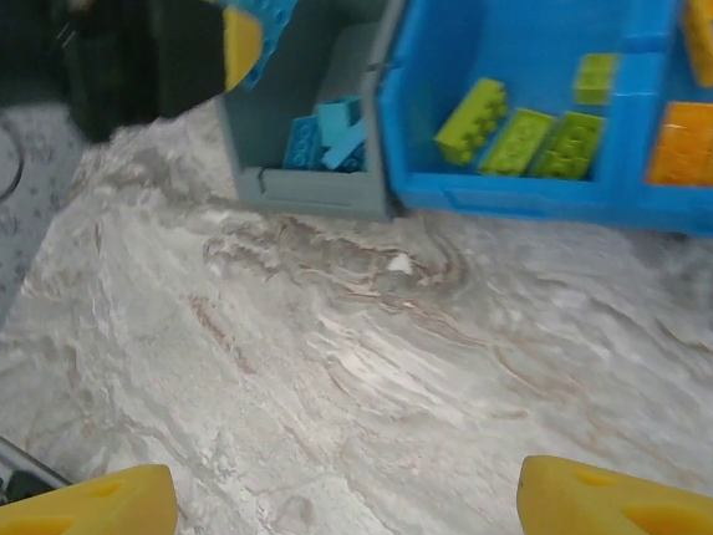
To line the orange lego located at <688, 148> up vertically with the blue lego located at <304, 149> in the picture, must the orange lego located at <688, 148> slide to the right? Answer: no
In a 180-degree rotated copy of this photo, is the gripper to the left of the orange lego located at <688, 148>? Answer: no
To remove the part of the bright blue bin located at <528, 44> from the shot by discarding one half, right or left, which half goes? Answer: right
